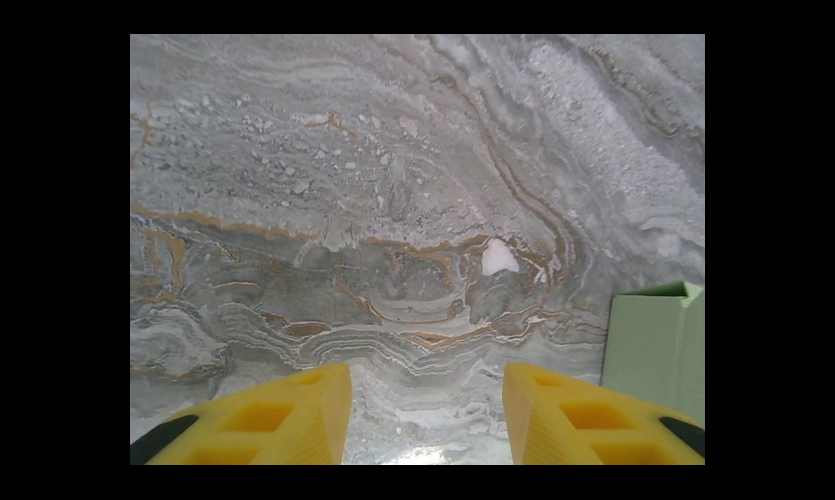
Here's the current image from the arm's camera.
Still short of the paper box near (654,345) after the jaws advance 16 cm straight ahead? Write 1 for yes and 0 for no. 0
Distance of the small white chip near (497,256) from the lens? 17.4 cm
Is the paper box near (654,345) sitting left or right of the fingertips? right
